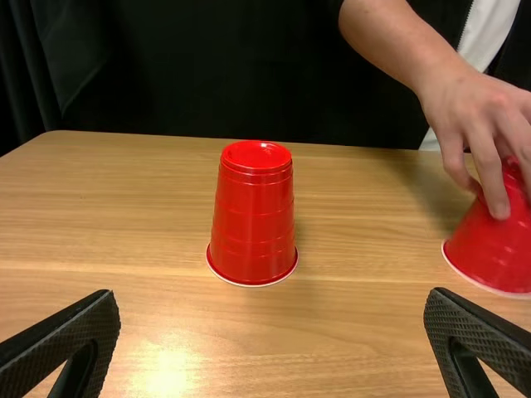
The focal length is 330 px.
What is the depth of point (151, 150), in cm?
54.6
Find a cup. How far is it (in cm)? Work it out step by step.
Location: (251, 252)
Opposite edges: (252, 141), (252, 285)
Span in pixels = 285 − 141 = 144 px
Physical span ≈ 13.2 cm
Distance = focal length × physical span / span in pixels = 330 × 13.2 / 144 = 30.2 cm
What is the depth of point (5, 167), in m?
0.465
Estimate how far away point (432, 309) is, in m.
0.079
